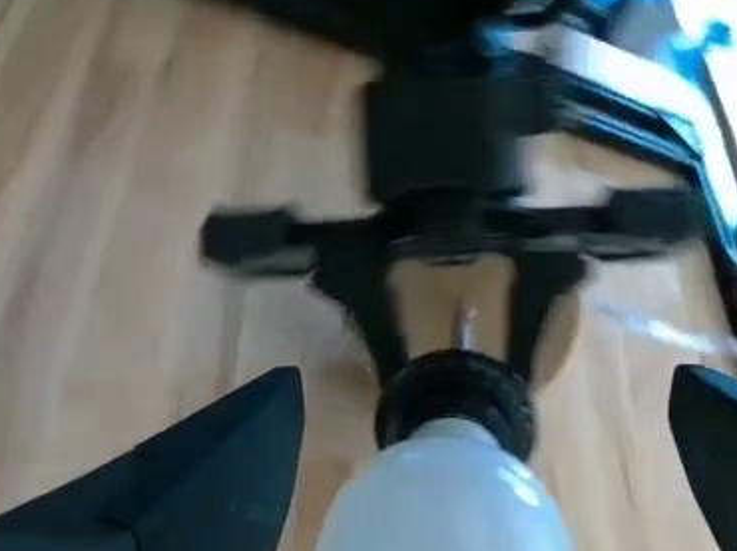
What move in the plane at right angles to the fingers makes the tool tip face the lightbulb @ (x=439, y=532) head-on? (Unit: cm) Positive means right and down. [-0.9, 3.9]
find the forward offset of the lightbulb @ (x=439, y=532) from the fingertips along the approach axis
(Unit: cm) 1.0
